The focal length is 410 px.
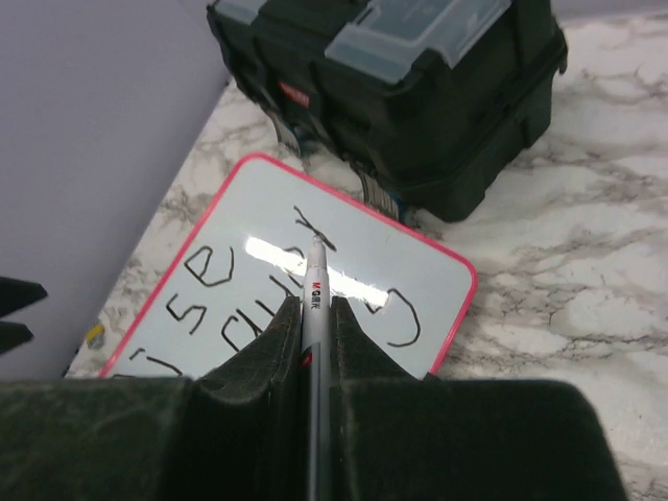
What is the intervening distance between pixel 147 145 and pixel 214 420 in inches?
33.35

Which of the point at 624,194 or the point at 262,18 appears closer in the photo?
the point at 624,194

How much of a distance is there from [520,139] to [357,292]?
0.247 m

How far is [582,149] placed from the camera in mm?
442

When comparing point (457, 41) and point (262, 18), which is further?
point (262, 18)

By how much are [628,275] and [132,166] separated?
0.783 m

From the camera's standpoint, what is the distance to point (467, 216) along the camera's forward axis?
18.40 inches

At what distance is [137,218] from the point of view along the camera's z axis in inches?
30.98

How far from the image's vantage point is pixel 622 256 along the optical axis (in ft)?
1.251

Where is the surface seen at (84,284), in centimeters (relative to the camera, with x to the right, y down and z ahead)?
(-45.4, 5.7, 72.9)

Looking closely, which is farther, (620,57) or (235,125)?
(235,125)

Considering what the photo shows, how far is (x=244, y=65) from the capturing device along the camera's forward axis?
1.824 ft

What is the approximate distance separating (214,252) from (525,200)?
0.337 m

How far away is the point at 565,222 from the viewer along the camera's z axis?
41.8 centimetres

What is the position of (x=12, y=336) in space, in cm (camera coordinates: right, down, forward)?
(-23.9, 6.2, 29.8)

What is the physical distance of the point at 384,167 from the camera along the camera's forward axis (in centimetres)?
38.6

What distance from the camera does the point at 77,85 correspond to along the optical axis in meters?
0.669

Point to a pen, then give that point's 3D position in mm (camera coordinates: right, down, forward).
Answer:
[316, 271], at (-8, 8, 163)
